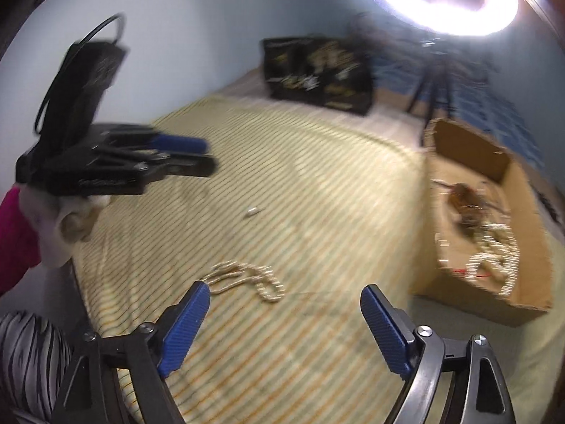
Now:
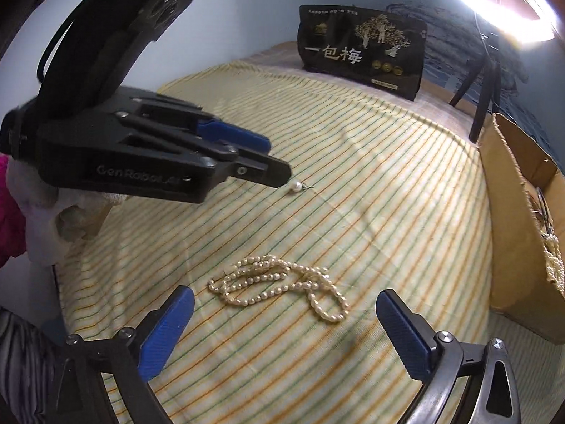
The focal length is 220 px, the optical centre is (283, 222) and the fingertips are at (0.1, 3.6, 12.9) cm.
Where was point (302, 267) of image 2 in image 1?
[253, 266]
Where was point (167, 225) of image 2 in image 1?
[166, 244]
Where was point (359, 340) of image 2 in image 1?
[292, 314]
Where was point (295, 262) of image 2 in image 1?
[249, 263]
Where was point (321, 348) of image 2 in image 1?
[266, 320]
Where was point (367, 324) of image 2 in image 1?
[298, 303]
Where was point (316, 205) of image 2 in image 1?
[265, 223]
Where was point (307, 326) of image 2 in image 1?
[255, 305]
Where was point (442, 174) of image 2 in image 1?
[376, 185]
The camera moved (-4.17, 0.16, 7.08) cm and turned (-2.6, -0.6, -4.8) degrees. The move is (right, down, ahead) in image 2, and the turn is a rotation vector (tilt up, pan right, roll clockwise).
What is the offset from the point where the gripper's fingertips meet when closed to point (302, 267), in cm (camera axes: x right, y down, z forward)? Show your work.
Same point in image 1: (253, 266)
Lens distortion: small
With the camera's turn undone = (253, 266) rotated by (2.6, 0.6, 4.8) degrees = (252, 253)
Shift in x = 252 - 302 = -50 px
Pixels from centre = 252 - 283 = -31 px
Depth = (focal length * move right - pixels from centre * move ahead) / shift = (220 * (-4.17) - (-31) * 7.08) / (-50) = (-917.4 - (-219.48)) / (-50) = -697.92 / (-50) = 14.0 cm
Right of the camera = (x - centre x) * depth / focal length = (302 - 283) * 14.0 / 220 = 1.2 cm
Down from the camera = (y - centre y) * depth / focal length = (267 - 222) * 14.0 / 220 = 2.9 cm
From the fingertips = (right, down, depth) - fingertips = (1.2, 2.9, 14.0) - (0.1, 3.6, 12.9) = (1.1, -0.7, 1.1) cm
Is that point where the fingertips would close? maybe
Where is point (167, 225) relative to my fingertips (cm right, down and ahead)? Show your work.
Same point in image 1: (166, 244)
Lens distortion: too large to triangulate
Depth ≈ 17.0 cm
Right of the camera ≈ -9.9 cm
Down from the camera ≈ 0.2 cm
From the fingertips = (right, down, depth) - fingertips = (-9.9, 0.2, 17.0) - (0.1, 3.6, 12.9) = (-10.0, -3.4, 4.1) cm
Is that point where the fingertips would close? no
